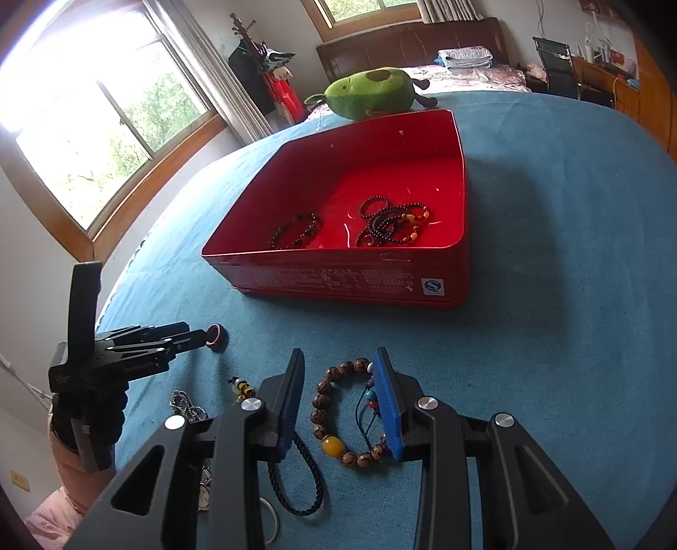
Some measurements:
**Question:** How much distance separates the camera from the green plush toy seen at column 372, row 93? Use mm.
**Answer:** 380 mm, roughly.

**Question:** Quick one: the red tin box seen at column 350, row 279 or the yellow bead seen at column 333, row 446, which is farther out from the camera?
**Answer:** The red tin box is the more distant one.

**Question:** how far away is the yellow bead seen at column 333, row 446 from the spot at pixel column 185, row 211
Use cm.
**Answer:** Somewhere around 67.2 cm.

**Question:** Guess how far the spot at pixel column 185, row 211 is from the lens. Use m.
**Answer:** About 0.588 m.

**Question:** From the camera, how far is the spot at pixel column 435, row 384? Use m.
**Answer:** Somewhere near 0.158 m.

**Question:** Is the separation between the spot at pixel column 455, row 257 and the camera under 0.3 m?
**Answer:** Yep

